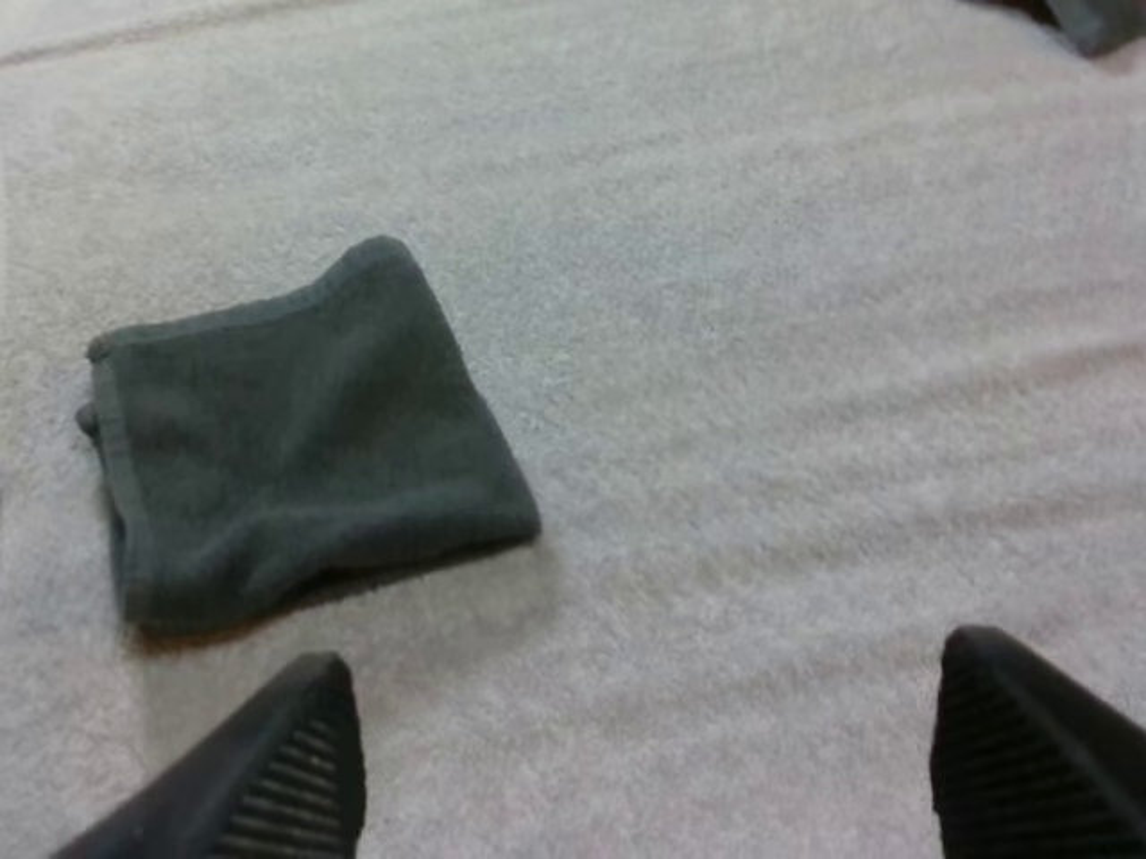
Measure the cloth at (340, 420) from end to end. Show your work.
Physical size ≈ 13.5 cm
Edges: (110, 489), (472, 382)
Apparent size = √((472 - 110)² + (489 - 382)²) = 377 px
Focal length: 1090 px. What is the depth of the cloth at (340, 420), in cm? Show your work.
Depth = focal length × physical size / apparent size = 1090 × 13.5 / 377 = 39.0 cm
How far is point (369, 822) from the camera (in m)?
0.346
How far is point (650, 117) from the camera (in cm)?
56.2
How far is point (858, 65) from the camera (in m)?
0.587
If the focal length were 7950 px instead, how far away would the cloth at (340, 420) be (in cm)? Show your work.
Depth = focal length × physical size / apparent size = 7950 × 13.5 / 377 = 284.7 cm
